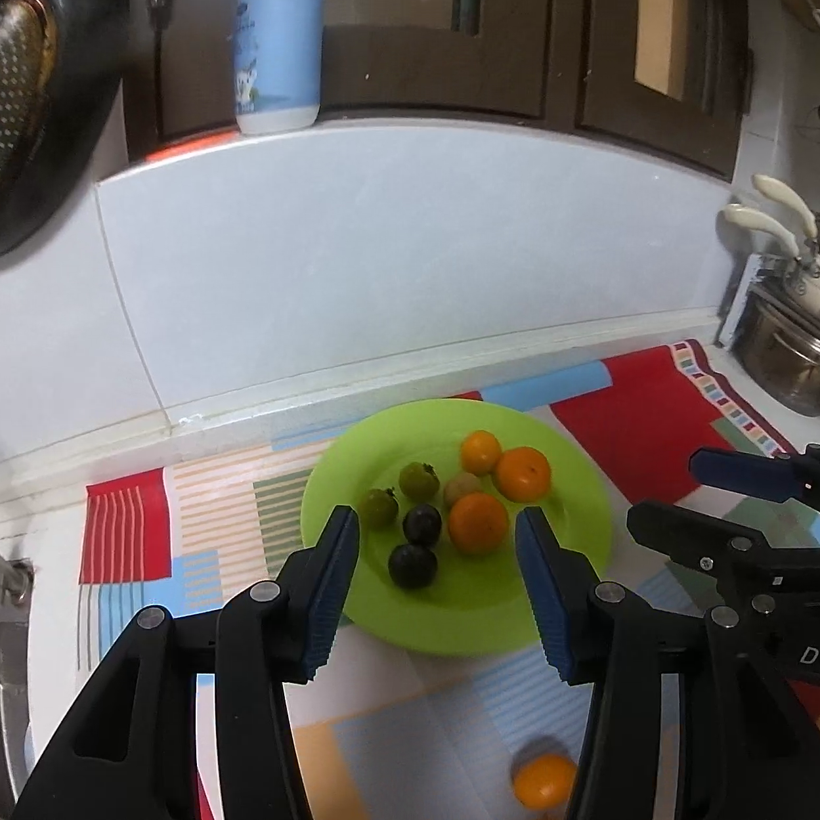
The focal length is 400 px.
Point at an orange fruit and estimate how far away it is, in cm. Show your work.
Pixel: (520, 476)
Edge pixels: (493, 474), (550, 474)
Size in pixels = 550 - 493 = 57 px
Real size ≈ 4.1 cm
Distance = focal length × real size / size in pixels = 400 × 4.1 / 57 = 28.8 cm
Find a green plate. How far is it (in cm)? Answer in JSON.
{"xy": [476, 606], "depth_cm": 22.6}
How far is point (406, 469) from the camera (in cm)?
28.0
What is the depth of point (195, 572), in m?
0.230
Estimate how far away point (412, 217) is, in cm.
26.2
